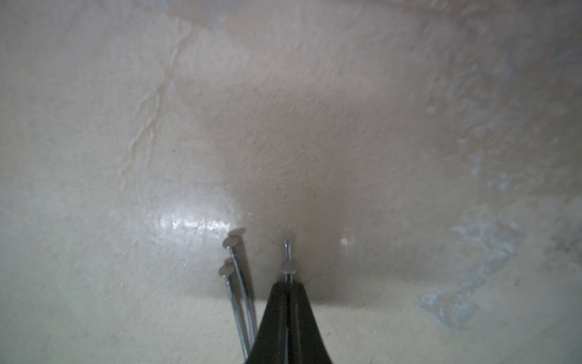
> Tell me if the spot at (347,113) is farther away than the spot at (476,318).
No
> i need the depth for the single nail at pixel (288,269)
Use centimetres.
9.3 cm
> Compare the depth of the spot at (238,53) and the spot at (413,280). Which is farther?
The spot at (413,280)
> depth check: the spot at (124,181) beyond the spot at (496,330)?
No
> Range to the spot at (129,240) (centimetres)?
9.1 cm
